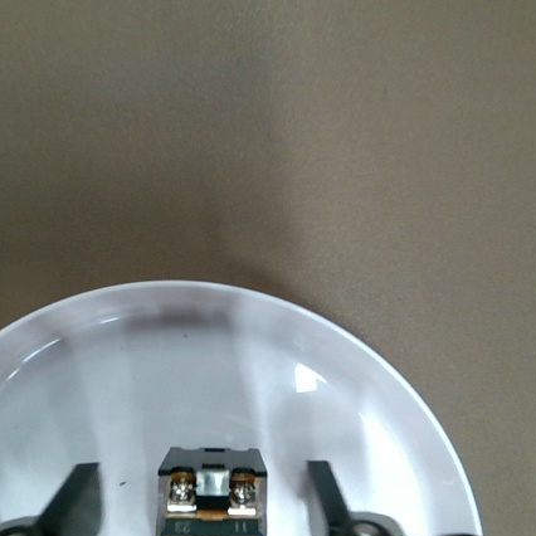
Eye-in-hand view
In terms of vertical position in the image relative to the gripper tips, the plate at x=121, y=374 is further up.
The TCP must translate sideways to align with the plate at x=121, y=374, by 2.5 centimeters to the left.
